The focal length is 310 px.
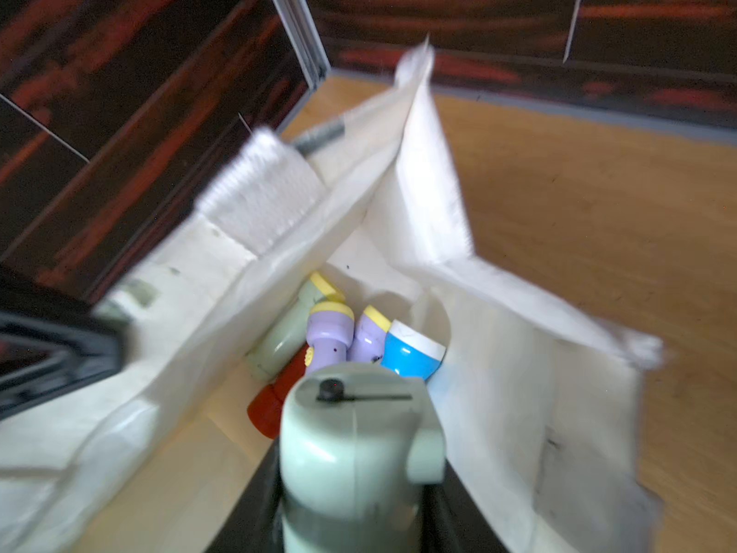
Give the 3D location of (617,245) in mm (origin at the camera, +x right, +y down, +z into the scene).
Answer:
(244, -28, 330)

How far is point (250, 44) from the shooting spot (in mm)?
518

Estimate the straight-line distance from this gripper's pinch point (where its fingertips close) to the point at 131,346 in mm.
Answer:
84

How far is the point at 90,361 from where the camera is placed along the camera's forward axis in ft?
0.308

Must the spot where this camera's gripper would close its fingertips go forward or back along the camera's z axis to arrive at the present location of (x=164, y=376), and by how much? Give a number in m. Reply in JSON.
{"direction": "forward", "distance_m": 0.021}

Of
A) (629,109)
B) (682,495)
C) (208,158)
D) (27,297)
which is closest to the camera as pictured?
(27,297)

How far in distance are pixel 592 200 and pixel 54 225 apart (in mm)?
698

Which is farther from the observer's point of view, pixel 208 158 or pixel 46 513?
pixel 208 158

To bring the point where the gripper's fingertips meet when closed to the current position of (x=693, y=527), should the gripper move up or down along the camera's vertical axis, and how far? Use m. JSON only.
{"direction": "down", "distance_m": 0.113}

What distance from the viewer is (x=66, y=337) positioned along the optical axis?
0.293 feet

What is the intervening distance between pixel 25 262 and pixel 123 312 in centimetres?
51.3

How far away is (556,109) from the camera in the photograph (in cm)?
41.7

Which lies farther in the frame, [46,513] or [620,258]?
[620,258]

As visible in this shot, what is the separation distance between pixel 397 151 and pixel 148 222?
1.829 feet

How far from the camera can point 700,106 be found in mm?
361

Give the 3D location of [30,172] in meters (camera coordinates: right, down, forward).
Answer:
(-0.448, -0.128, 0.368)

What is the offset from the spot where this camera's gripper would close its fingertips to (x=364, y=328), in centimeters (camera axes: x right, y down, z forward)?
(-0.1, -0.8, 17.5)

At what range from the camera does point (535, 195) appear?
1.233 ft

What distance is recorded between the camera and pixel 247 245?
0.107 metres

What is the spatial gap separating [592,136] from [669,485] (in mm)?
330

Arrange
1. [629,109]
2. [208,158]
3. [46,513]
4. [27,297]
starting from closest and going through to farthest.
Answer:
[27,297] → [46,513] → [629,109] → [208,158]

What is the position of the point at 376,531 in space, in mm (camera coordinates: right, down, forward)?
(1, 52, 69)

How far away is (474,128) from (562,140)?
0.105 meters

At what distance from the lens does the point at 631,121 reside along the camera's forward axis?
1.254ft

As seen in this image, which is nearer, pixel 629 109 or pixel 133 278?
pixel 133 278

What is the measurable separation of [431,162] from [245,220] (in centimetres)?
6.6

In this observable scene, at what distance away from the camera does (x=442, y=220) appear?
0.352 ft
